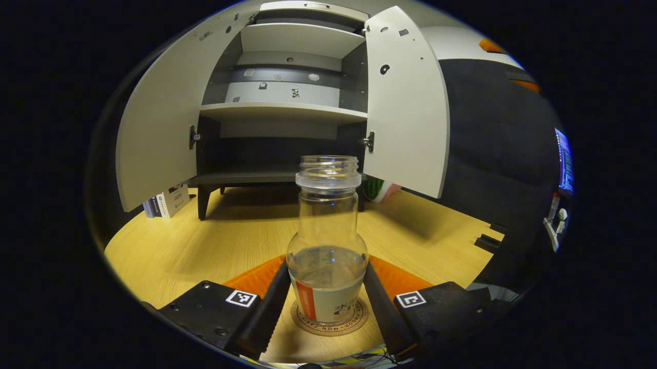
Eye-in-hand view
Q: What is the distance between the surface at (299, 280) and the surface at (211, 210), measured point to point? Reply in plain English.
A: About 427 mm.
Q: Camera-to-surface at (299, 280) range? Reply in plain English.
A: 100 mm or so.
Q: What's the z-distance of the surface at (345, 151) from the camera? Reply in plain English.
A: Estimated at 564 mm.
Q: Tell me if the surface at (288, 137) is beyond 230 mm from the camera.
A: yes
